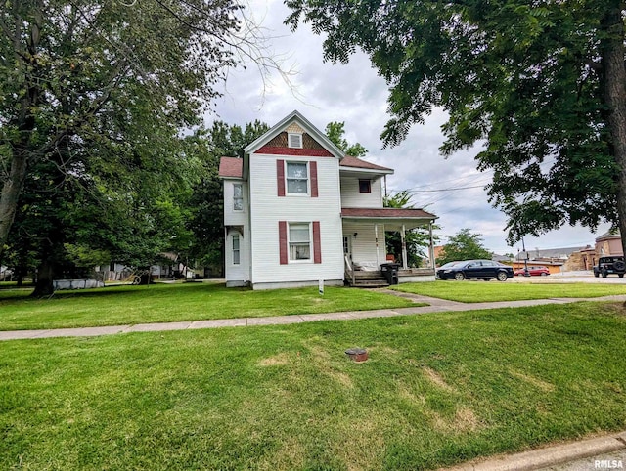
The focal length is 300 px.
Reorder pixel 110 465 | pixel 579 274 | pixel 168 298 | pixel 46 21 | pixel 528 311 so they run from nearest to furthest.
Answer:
pixel 110 465, pixel 46 21, pixel 528 311, pixel 168 298, pixel 579 274

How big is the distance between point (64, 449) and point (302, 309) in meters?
5.31

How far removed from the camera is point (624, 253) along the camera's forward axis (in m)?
5.57

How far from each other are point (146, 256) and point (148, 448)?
627 inches

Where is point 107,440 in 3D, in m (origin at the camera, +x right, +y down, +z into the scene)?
(-1.69, 1.68, 2.49)

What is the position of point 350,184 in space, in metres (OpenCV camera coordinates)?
(2.08, -2.83, 16.70)

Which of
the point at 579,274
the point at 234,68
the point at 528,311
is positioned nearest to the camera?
the point at 234,68

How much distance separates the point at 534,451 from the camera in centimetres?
259

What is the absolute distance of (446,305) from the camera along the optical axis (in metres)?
7.69

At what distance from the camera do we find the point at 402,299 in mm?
8625

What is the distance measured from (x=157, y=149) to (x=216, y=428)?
27.1ft

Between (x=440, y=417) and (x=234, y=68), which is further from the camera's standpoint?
(x=234, y=68)

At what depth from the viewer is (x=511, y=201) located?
20.7 feet

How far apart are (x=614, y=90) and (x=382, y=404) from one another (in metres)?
6.41

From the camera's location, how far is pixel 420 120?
5.76 m

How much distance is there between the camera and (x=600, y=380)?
11.7 ft

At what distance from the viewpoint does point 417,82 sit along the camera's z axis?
4.96 meters

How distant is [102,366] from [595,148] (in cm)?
746

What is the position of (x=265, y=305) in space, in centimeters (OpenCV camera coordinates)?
(-129, 190, 823)

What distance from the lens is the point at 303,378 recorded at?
3.50 meters

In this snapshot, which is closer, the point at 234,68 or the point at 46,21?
the point at 234,68

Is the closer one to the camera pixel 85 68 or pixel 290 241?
pixel 85 68

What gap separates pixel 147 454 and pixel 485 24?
19.6ft
